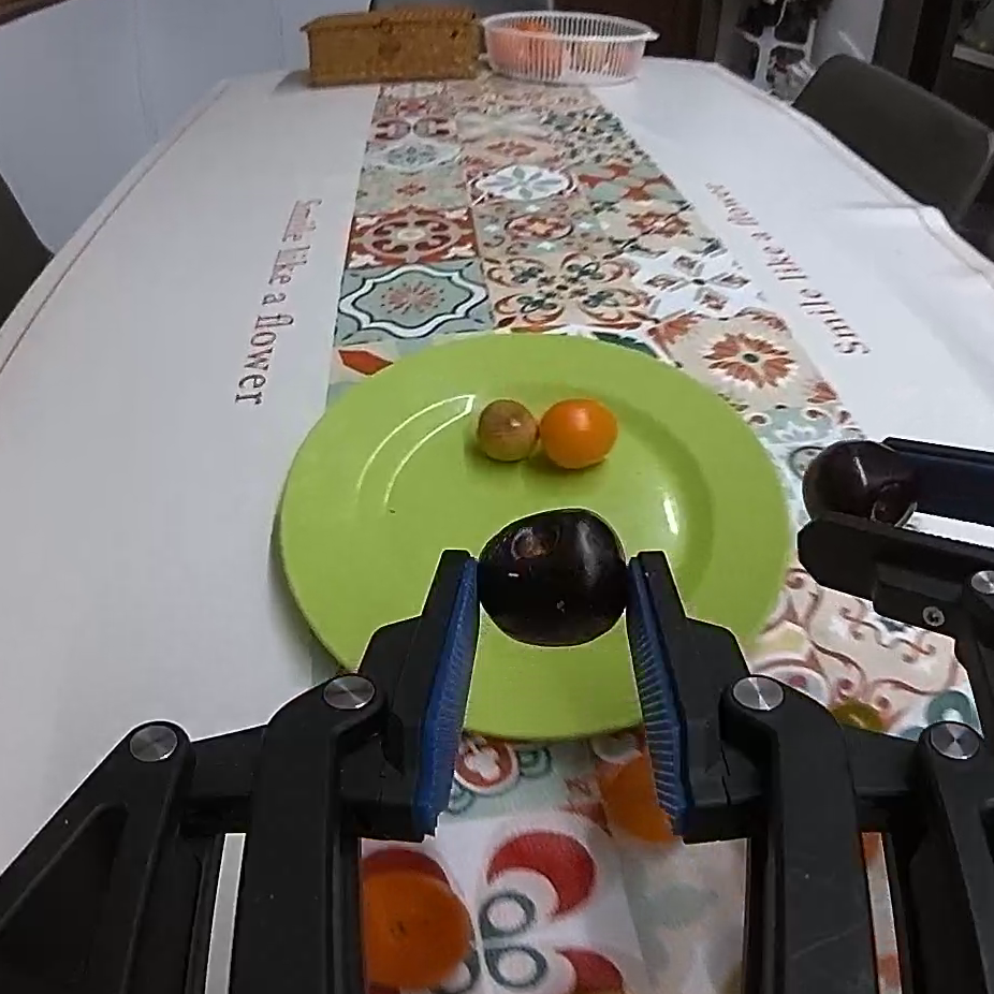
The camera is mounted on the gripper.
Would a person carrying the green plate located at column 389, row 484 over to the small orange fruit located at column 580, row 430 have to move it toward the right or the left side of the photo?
right
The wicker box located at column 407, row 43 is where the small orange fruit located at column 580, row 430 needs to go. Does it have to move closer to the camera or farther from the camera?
farther
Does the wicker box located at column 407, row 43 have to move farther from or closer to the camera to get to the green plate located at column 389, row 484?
closer
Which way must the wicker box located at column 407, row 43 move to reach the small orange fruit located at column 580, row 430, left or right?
right
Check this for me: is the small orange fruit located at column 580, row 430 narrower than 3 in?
yes
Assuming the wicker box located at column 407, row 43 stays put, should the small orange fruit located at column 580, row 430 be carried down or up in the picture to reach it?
up
